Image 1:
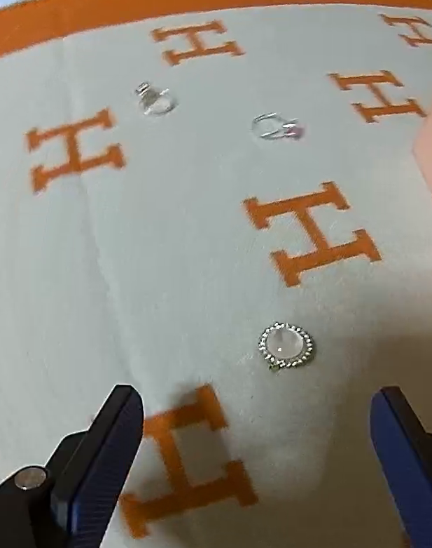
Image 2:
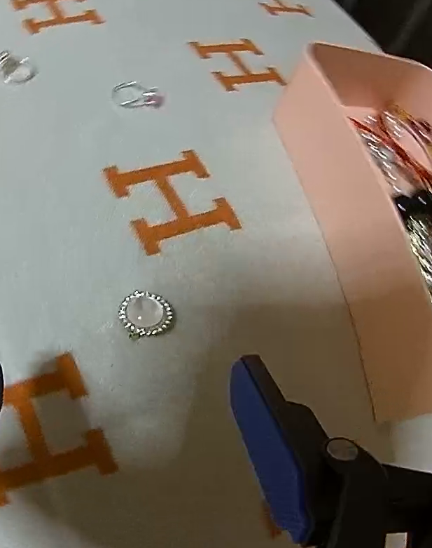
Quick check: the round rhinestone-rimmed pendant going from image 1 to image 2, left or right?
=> left
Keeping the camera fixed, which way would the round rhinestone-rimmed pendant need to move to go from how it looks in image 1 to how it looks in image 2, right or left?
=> left
